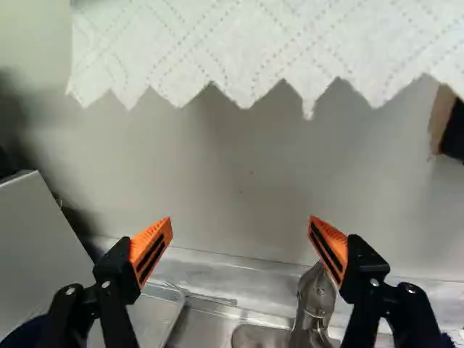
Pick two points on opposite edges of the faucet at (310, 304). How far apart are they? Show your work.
Real size ≈ 4.6 cm
Endpoints: (298, 304), (334, 306)
Size in pixels = √((334 - 298)² + (306 - 304)²) = 36 px
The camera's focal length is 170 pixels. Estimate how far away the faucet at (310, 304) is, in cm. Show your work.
Distance from the camera = focal length × real size / size in pixels = 170 × 4.6 / 36 = 21.7 cm
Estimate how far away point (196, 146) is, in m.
0.291
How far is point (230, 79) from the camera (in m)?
0.062
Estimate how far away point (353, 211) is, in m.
0.281
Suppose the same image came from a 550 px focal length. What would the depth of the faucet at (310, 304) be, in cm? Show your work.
Distance from the camera = focal length × real size / size in pixels = 550 × 4.6 / 36 = 70.3 cm
